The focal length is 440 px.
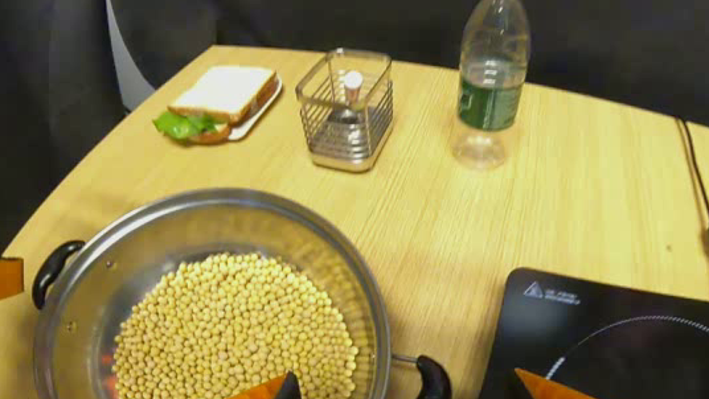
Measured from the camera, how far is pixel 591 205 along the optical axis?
382mm

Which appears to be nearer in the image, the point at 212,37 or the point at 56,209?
the point at 56,209

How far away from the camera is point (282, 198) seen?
12.01 inches

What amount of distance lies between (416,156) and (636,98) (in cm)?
35.6

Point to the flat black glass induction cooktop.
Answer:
[650,361]

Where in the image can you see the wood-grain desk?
(597, 202)

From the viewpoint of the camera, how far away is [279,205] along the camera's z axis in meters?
0.30

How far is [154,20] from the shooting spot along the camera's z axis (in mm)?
638

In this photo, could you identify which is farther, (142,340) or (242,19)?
(242,19)

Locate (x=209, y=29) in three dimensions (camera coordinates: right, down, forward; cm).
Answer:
(-26.1, -33.4, 65.4)

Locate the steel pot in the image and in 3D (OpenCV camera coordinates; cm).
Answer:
(213, 328), at (-10.7, 10.8, 29.0)

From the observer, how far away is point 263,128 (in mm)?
496

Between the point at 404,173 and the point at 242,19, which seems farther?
the point at 242,19

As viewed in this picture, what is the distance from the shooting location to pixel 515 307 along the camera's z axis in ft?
0.88

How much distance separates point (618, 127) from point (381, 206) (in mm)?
348

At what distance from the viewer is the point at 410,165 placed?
43.8cm

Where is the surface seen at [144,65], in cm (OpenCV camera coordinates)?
(-42.2, -29.6, 72.2)

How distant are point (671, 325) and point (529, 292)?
4.71 inches

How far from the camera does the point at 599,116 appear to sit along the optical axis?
0.49 m

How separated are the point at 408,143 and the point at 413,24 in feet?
0.71
